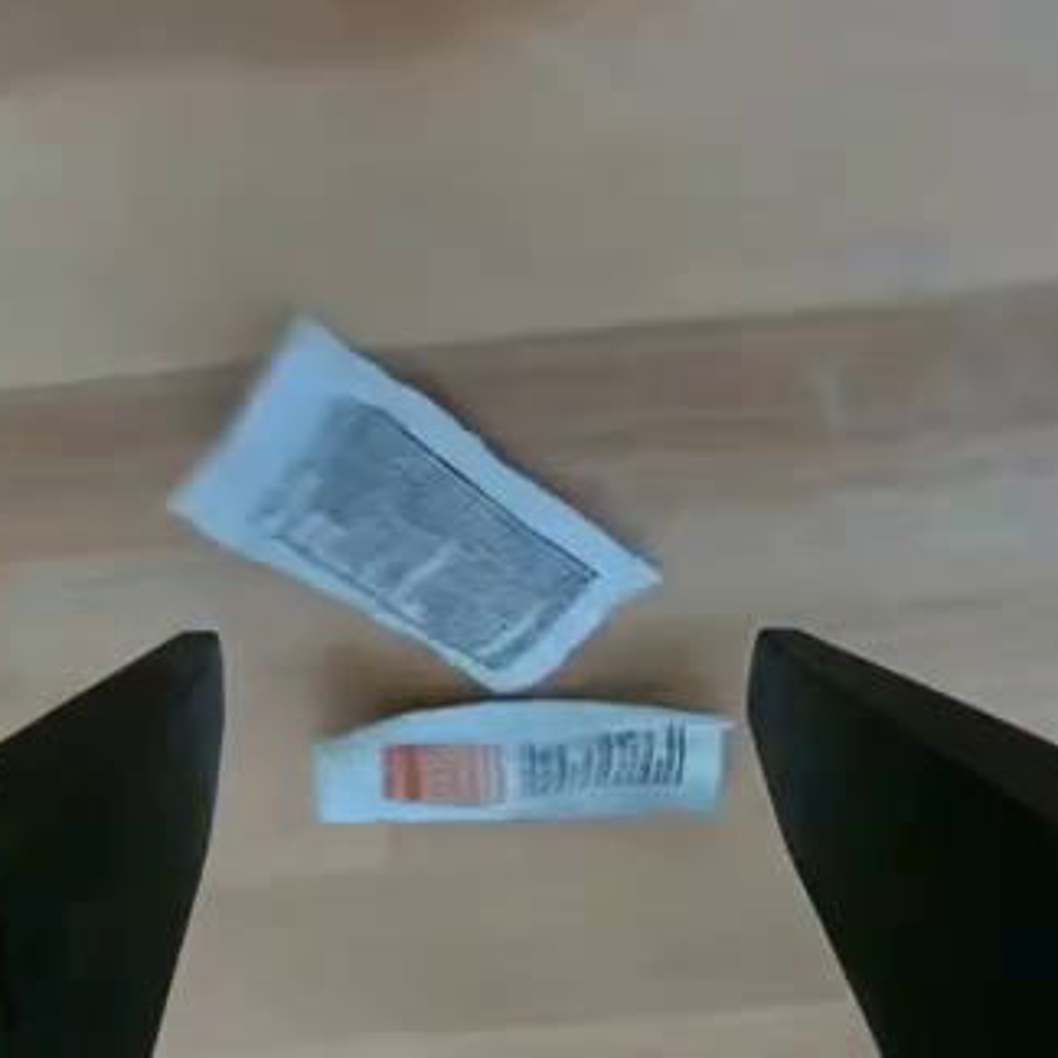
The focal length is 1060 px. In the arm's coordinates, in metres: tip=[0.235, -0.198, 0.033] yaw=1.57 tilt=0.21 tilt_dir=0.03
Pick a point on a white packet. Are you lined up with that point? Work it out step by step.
White packet: pixel (351, 488)
Where the gripper would land: (461, 492)
Gap right in the image: about -0.014 m
Gap up in the image: about 0.001 m
Image right, in the arm's axes = (cos(yaw), sin(yaw)) = (cos(1.57), sin(1.57)) = (0.001, 1.000)
Image up, in the arm's axes = (-sin(yaw), cos(yaw)) = (-1.000, 0.001)
Move = gap right * image right + gap up * image up = -0.014 * (0.001, 1.000) + 0.001 * (-1.000, 0.001) = (-0.001, -0.014) m
New position = tip + move = (0.235, -0.198) + (-0.001, -0.014) = (0.234, -0.212) m
Distance to move = sqrt((-0.001)^2 + (-0.014)^2) = 0.014 m
Lined up (within 0.02 m)? 0.014 < 0.02, so yes
